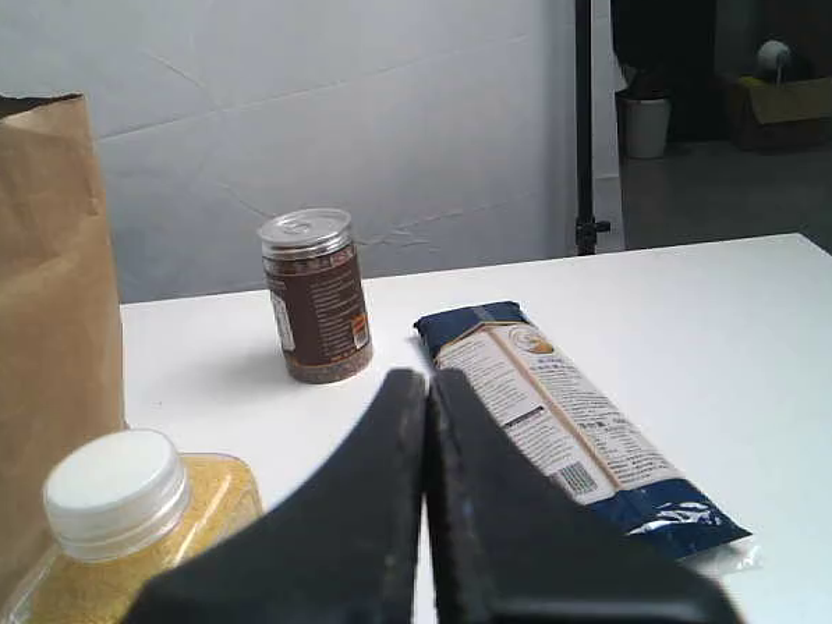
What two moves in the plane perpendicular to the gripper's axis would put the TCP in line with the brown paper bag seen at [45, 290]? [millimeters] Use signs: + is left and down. (176, 55)
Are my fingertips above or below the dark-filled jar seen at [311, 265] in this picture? below
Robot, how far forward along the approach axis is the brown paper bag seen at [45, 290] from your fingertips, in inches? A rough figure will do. 8
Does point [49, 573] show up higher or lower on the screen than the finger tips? lower
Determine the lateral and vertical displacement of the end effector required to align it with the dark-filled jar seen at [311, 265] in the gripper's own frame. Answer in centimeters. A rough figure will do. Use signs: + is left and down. (7, 11)
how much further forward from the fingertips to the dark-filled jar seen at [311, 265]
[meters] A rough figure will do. 0.37
